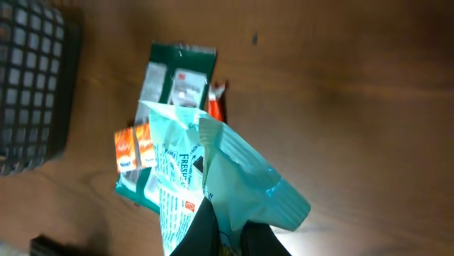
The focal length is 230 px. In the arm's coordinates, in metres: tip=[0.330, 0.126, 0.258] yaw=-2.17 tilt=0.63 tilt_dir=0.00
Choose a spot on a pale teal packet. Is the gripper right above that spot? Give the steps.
Pale teal packet: pixel (220, 171)
Spot straight below the gripper: (293, 164)
Gap right in the image ~ 0.003 m
Gap up in the image ~ 0.018 m (as if seen from straight overhead; perspective puts the point's pixel below the landing spot)
Image right, in the arm's axes = (cos(yaw), sin(yaw)) = (cos(-2.17), sin(-2.17)) = (-0.564, -0.826)
Image up, in the arm's axes = (-sin(yaw), cos(yaw)) = (0.826, -0.564)
Move = gap right * image right + gap up * image up = 0.003 * (-0.564, -0.826) + 0.018 * (0.826, -0.564) = (0.013, -0.013) m
New position = tip + move = (0.330, 0.126) + (0.013, -0.013) = (0.343, 0.113) m
Length of the move = sqrt(0.013**2 + (-0.013)**2) = 0.018 m
Lined up (within 0.02 m)? 0.018 < 0.02, so yes
